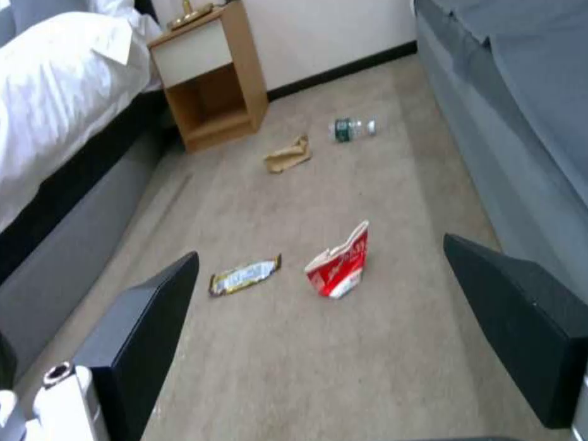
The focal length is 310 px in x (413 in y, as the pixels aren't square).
Prompt: Is the spot at pixel (102, 89) more than 200 centimeters from where the picture was taken?
1. No
2. Yes
Response: 1. No

Prompt: what is distance of the wrapper at (243, 275) to the camera
1. 233 centimeters
2. 140 centimeters
3. 387 centimeters
4. 84 centimeters
Response: 4. 84 centimeters

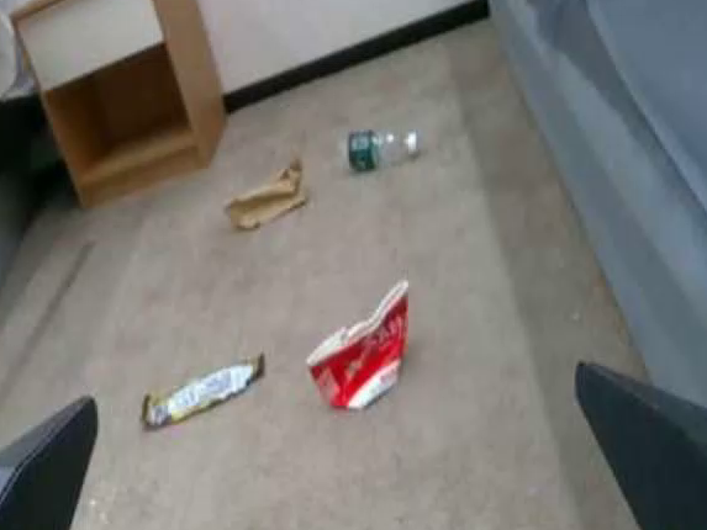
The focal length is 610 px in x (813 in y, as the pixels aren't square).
Prompt: Is the carton at (362, 355) more than 100 centimeters from where the picture was taken?
1. No
2. Yes
Response: 1. No

Prompt: what is distance of the wrapper at (200, 391) to the camera
1. 94 centimeters
2. 26 centimeters
3. 61 centimeters
4. 40 centimeters
Response: 1. 94 centimeters

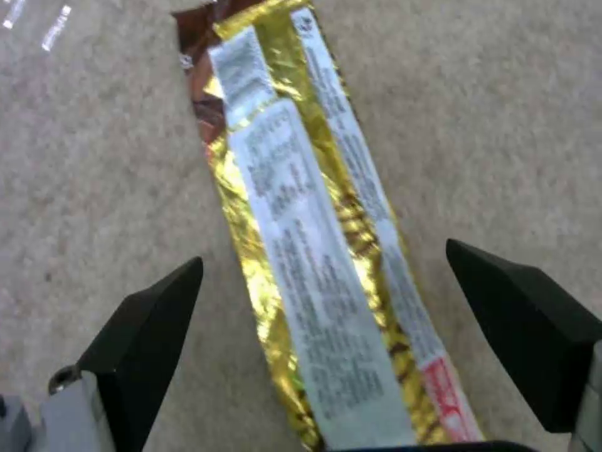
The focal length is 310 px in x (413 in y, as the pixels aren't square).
Prompt: Is the floor at (112, 188) more than 9 centimeters from where the picture was taken?
1. No
2. Yes
Response: 2. Yes

Prompt: what is distance of the spot at pixel (95, 212) to the camera
1. 14 centimeters
2. 30 centimeters
Response: 1. 14 centimeters

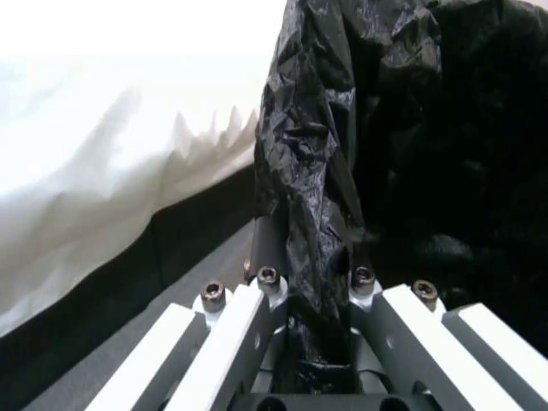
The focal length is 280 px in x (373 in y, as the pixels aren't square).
Prompt: Is the spot at pixel (152, 162) more than 40 centimeters from where the picture was taken?
1. Yes
2. No
Response: 2. No

Prompt: what is distance of the spot at pixel (135, 167) to the camera
1. 17 centimeters
2. 43 centimeters
3. 27 centimeters
4. 10 centimeters
Response: 3. 27 centimeters

